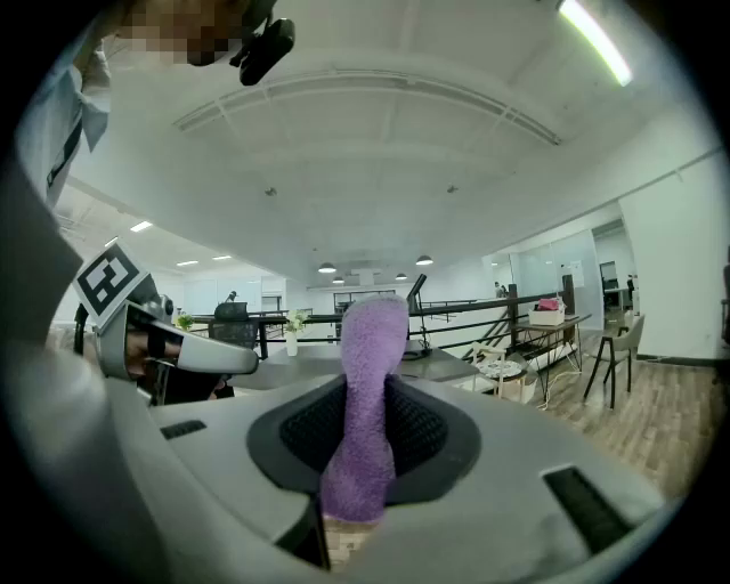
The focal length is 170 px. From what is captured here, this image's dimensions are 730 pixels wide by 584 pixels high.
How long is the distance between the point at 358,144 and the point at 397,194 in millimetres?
1414

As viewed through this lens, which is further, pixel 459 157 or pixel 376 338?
pixel 459 157

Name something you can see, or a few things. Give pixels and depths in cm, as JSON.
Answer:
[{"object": "cloth", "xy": [371, 341], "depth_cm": 10.3}]

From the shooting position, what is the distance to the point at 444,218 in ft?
13.563

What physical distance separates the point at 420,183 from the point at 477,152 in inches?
48.36

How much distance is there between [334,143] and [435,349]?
3.053 meters

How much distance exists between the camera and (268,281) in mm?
5806

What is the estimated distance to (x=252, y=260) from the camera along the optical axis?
365.5 centimetres

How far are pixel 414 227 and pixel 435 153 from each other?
228.1 centimetres

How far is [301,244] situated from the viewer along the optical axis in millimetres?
4874

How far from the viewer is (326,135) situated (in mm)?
2025

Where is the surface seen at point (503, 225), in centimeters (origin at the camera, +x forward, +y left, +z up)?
(290.9, -284.9, 130.1)

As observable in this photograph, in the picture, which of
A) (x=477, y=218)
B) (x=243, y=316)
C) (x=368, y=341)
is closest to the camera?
(x=368, y=341)

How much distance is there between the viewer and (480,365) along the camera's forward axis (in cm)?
134.7

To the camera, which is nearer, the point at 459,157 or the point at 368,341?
the point at 368,341

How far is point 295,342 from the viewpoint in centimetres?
112.3

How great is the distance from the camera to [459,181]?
2945 millimetres

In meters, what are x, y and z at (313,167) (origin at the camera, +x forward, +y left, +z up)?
(2.555, 0.943, 2.101)
